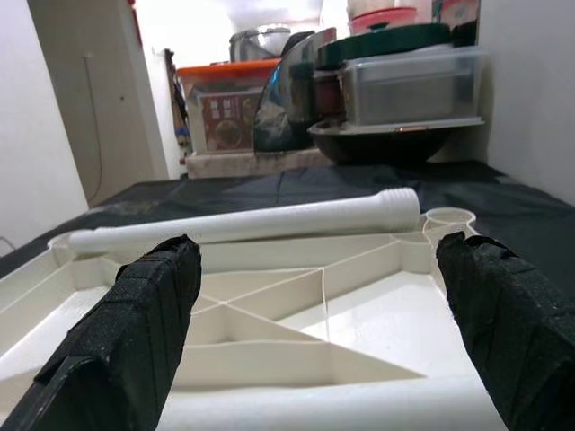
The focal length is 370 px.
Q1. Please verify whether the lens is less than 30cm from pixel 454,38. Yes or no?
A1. no

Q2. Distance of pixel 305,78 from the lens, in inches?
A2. 46.7in

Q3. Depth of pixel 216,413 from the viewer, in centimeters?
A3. 16.0cm

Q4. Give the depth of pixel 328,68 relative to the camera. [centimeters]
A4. 90.3cm

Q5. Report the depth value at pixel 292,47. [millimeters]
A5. 1193mm

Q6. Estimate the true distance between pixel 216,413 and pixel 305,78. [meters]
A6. 1.157m

